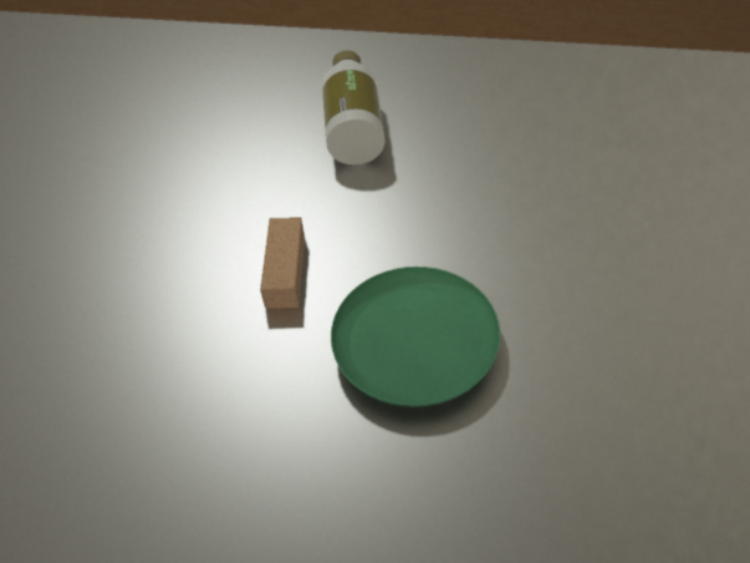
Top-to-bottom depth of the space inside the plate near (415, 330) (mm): 13
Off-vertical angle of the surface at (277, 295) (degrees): 1
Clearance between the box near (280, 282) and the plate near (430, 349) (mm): 37
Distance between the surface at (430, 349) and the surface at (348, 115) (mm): 245
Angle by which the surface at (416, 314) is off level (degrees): 0
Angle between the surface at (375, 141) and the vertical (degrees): 0
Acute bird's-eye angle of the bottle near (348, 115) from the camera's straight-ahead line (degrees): 1
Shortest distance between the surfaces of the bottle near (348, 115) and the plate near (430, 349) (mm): 151
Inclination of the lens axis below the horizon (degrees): 50
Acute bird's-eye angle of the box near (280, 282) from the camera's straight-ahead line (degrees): 4
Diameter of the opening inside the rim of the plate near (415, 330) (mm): 130
